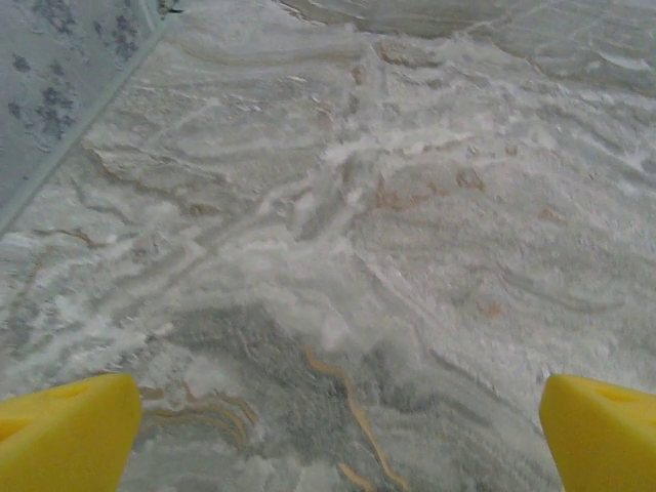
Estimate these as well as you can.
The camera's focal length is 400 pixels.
The camera's distance to the spot at pixel (x=233, y=232) comes out to 20.1 centimeters.
Seen from the camera, the spot at pixel (x=625, y=223) lies at a depth of 18.9 centimeters.
The distance between the lens and the spot at pixel (x=279, y=204) is 20.9 centimeters.
Looking through the camera, the spot at pixel (x=351, y=165) is about 22.2 centimeters away.
The estimated depth of the spot at pixel (x=325, y=140) from the camera is 23.5 centimeters.
